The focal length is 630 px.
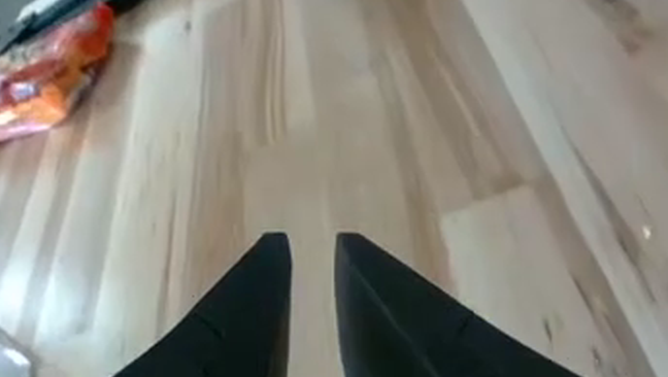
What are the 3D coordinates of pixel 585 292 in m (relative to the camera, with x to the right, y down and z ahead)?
(0.077, 0.032, 0.207)

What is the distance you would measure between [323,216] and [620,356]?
128 mm

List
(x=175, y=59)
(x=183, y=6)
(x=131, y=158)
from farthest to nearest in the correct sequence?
(x=183, y=6) > (x=175, y=59) > (x=131, y=158)

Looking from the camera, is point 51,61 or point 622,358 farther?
point 51,61

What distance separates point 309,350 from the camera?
9.48 inches

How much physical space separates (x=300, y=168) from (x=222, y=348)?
24.2 cm

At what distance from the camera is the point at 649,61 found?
9.75 inches

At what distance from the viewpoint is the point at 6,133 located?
0.483 metres

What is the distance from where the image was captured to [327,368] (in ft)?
0.764

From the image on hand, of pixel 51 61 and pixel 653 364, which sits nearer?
pixel 653 364

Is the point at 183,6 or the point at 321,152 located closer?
the point at 321,152

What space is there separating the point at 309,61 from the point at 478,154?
0.134 metres

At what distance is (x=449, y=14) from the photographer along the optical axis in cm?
32.2

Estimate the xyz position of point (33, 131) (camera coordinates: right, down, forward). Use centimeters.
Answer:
(-24.0, -4.5, 47.6)

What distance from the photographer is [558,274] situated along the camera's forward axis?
214mm

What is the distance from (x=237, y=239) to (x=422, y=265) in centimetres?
9.6

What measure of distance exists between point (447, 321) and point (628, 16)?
0.232m

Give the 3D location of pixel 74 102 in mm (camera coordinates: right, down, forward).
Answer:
(-201, -67, 464)

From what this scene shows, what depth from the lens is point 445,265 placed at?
0.774ft

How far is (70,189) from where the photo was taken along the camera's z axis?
1.313 feet

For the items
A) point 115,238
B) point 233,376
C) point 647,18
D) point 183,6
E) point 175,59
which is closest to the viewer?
point 233,376

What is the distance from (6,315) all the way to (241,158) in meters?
0.167

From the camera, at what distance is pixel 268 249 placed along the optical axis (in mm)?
99
